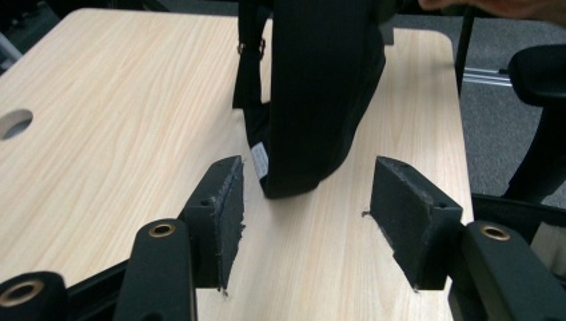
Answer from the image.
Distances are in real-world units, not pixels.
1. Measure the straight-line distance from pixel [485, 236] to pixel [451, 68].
0.364 meters
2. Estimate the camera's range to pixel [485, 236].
0.065 meters
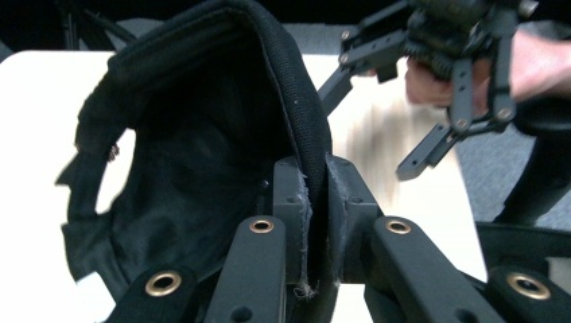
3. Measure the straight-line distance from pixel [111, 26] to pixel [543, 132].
1.596 meters
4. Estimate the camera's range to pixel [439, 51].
0.201 meters
